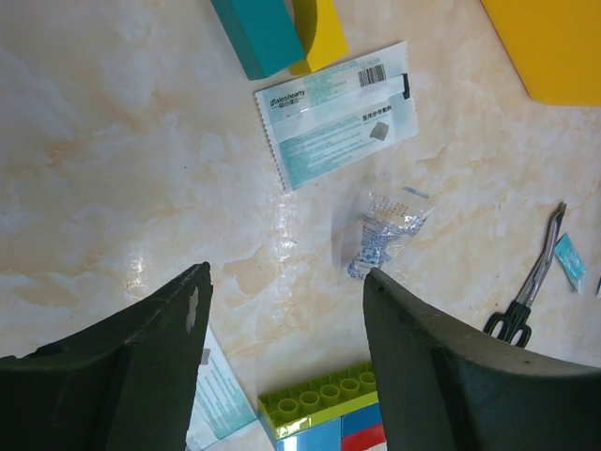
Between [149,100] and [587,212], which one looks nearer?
[149,100]

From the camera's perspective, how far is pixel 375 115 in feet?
0.842

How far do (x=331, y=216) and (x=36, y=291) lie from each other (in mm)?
172

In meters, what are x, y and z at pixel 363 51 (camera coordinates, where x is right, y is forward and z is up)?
(0.038, 0.246, 0.105)

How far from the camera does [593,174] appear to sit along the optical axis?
0.380m

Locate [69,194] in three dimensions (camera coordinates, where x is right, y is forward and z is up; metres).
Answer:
(-0.114, 0.194, 0.015)

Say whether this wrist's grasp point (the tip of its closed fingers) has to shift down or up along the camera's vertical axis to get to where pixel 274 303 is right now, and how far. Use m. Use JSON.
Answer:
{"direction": "down", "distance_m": 0.031}

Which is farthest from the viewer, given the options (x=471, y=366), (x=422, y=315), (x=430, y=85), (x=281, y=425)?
(x=430, y=85)

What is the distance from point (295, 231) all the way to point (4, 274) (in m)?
0.157

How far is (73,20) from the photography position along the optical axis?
0.580 ft

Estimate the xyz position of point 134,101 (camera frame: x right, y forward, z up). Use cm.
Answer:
(-8.2, 19.6, 6.1)

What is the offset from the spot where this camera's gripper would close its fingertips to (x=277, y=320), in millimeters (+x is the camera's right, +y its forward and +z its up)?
(-9, 118, -43)

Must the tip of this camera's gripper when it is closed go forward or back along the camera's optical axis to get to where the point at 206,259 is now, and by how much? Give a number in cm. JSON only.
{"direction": "forward", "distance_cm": 8.5}

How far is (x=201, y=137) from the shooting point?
0.215 m

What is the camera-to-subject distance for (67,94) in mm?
183

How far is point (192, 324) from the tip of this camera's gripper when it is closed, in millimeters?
40

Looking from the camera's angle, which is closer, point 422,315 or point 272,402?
point 422,315

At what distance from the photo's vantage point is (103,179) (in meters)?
0.199

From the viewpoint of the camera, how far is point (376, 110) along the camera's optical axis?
10.09 inches

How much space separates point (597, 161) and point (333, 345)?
0.980ft

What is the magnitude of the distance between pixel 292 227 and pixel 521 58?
200 mm

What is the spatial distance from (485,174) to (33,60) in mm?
300

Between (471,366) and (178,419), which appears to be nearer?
(471,366)

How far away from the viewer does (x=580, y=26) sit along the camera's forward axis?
0.239 meters

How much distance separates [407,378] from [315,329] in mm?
190

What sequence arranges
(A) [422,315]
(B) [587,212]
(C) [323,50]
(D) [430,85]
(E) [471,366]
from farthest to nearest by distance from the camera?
(B) [587,212] → (D) [430,85] → (C) [323,50] → (A) [422,315] → (E) [471,366]

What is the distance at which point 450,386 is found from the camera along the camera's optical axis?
0.237ft
